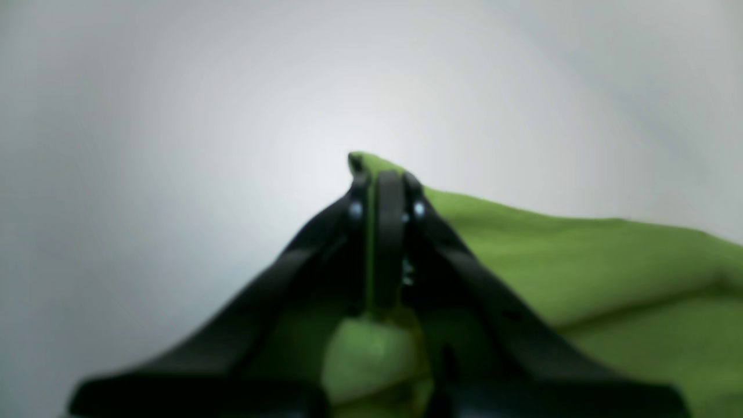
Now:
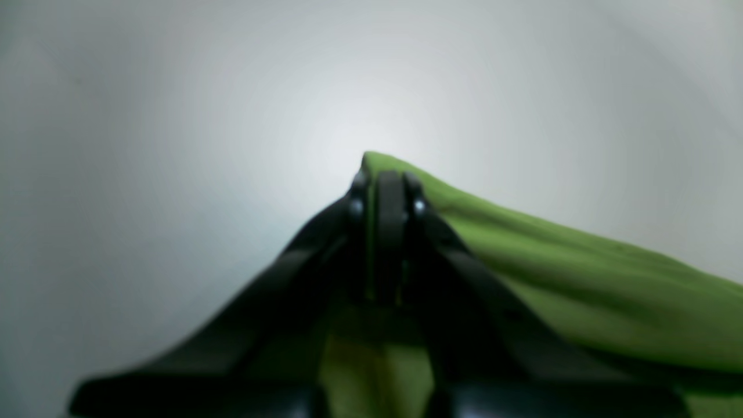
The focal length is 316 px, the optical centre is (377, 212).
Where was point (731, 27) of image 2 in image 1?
out of view
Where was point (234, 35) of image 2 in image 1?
[122, 160]
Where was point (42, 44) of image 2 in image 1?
out of view
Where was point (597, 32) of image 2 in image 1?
[598, 116]
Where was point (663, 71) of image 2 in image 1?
[677, 161]
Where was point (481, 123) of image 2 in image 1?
hidden
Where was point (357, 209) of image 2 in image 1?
on the gripper
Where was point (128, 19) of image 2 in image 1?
out of view
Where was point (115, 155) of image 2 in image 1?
out of view
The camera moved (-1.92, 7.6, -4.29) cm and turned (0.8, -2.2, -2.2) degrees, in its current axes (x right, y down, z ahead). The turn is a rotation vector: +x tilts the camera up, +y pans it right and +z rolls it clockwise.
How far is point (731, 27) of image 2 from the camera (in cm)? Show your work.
Same point in image 1: out of view, so can't triangulate
Depth by eye ≈ 23.3 cm
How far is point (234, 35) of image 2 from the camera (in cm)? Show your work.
Same point in image 1: (122, 160)
Lens distortion: small
Corrected for the turn = (122, 160) rotated by (-0.8, 2.2, 2.2) degrees = (144, 157)
Parallax in y = 157 - 35 = 122 px
Pixels from centre = 157 - 212 = -55 px
Depth = (focal length × move down - pixels from centre × move ahead) / parallax = (316 × 7.6 - (-55) × (-4.29)) / 122 = (2401.6 - 235.95) / 122 = 2165.65 / 122 = 17.8 cm
